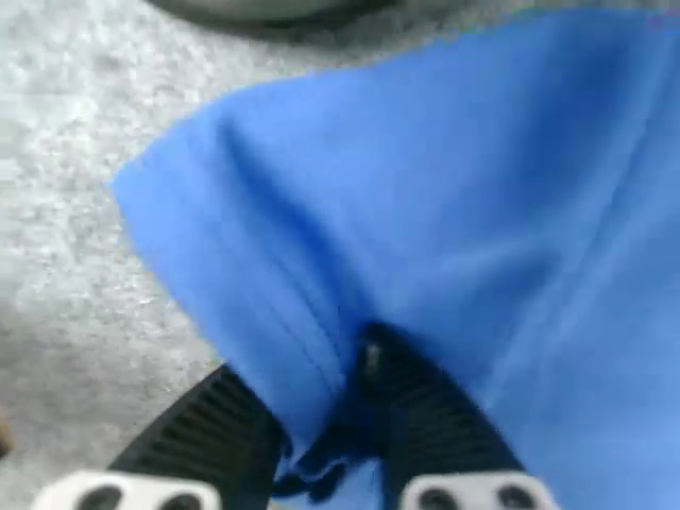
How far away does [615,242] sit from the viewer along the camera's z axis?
11.8 centimetres

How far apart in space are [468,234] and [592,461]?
7.8 centimetres

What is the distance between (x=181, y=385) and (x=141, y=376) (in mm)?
11

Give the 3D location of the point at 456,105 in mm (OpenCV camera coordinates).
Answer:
(26, -32, 107)

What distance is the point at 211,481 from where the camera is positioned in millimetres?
78

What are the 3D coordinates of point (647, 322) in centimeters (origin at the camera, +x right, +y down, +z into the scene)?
(7.8, 1.8, 12.2)

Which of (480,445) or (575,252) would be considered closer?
(480,445)

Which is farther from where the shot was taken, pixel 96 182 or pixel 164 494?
pixel 96 182

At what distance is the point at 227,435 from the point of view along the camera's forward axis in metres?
0.09

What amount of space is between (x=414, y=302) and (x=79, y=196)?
0.277ft

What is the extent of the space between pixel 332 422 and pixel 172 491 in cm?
5.1

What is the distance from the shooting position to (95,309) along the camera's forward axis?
0.406 ft

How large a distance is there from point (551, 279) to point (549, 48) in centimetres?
5.5

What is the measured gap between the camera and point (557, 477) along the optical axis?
0.14 metres

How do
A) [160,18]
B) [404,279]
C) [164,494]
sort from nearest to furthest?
[164,494], [160,18], [404,279]

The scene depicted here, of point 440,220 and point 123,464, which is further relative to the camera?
point 440,220

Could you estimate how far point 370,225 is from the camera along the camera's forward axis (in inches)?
4.64

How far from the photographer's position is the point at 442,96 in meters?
0.11

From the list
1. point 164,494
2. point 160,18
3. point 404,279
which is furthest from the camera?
point 404,279

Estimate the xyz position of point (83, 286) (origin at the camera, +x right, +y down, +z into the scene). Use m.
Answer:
(-0.063, 0.009, 0.121)

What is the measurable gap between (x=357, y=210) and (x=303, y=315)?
2.9 centimetres

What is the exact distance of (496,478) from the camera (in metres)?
0.07

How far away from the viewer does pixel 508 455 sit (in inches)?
3.34
